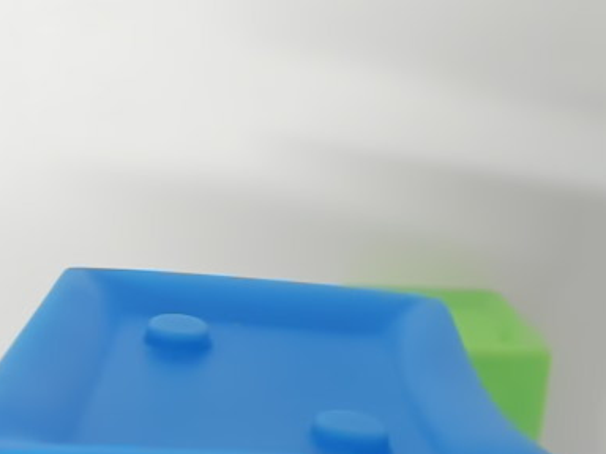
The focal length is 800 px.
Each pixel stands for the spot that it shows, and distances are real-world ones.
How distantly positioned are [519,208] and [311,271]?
69 mm

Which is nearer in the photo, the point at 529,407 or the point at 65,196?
the point at 529,407

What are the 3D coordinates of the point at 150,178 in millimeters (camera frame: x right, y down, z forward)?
(-48, -15, 251)

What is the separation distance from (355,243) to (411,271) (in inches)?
0.81

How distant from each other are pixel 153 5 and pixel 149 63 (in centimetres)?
1.7

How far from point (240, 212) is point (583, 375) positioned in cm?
12.8

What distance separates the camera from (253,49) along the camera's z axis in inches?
9.64

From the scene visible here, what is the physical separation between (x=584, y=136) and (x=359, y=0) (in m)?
0.081

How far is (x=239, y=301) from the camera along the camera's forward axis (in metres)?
0.102

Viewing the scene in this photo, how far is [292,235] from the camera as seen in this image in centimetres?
25.8

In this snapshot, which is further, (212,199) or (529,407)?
(212,199)

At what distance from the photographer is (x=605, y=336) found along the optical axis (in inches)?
10.63

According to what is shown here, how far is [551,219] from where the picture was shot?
0.855ft

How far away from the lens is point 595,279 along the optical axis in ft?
0.871

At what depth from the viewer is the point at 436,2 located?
24.5 cm

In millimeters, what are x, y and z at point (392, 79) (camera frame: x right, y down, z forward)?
(27, -45, 249)

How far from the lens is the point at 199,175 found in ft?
0.826

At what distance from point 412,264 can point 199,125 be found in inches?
3.21

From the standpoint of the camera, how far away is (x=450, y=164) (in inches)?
10.05

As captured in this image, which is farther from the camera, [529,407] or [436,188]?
[436,188]

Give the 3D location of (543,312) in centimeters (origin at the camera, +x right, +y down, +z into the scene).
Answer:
(7.9, 2.9, 26.7)
